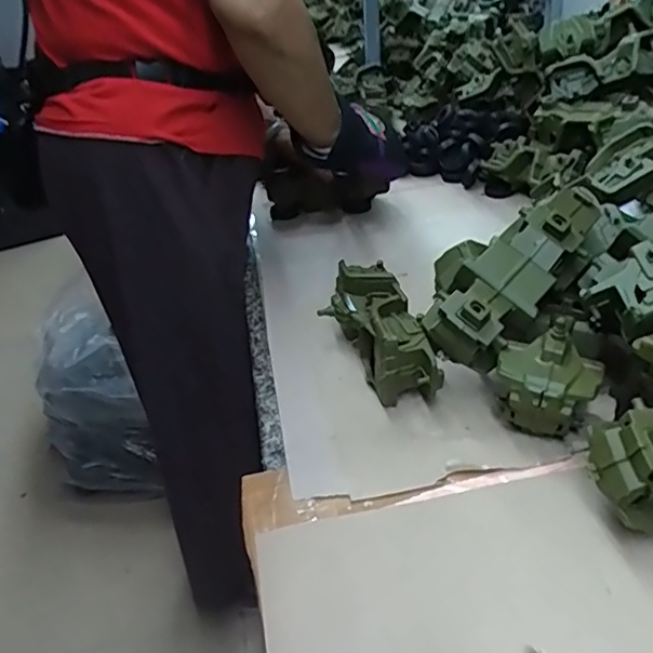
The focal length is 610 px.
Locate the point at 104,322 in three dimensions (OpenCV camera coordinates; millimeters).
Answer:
(-590, -10, 1620)

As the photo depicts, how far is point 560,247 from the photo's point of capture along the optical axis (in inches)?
20.87

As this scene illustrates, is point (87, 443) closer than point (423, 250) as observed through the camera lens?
No

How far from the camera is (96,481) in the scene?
4.692 feet

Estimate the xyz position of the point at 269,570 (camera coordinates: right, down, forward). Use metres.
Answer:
(-0.040, 0.170, 0.425)

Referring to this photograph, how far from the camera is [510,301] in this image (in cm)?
51.8

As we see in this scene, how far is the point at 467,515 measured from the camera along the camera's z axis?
1.456 feet

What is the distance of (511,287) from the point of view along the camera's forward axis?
1.710 feet

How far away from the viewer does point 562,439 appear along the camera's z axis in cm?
49.7

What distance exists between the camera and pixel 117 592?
1.425m

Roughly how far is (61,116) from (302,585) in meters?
0.512

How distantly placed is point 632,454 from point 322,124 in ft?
1.735

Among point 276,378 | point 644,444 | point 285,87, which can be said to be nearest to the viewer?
point 644,444

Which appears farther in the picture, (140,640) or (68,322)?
(68,322)

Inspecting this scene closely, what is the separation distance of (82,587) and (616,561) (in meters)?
1.379

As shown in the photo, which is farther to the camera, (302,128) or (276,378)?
(302,128)

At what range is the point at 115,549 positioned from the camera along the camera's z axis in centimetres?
143.9

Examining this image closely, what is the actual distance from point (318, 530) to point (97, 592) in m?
1.215

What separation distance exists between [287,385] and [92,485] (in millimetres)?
1018

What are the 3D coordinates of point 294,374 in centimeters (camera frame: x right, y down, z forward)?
(-3.3, 5.0, 62.8)

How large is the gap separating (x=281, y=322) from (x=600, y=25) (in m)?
0.763

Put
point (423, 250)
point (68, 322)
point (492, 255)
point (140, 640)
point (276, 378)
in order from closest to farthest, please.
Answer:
1. point (492, 255)
2. point (276, 378)
3. point (423, 250)
4. point (140, 640)
5. point (68, 322)

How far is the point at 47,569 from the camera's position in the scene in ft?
4.831
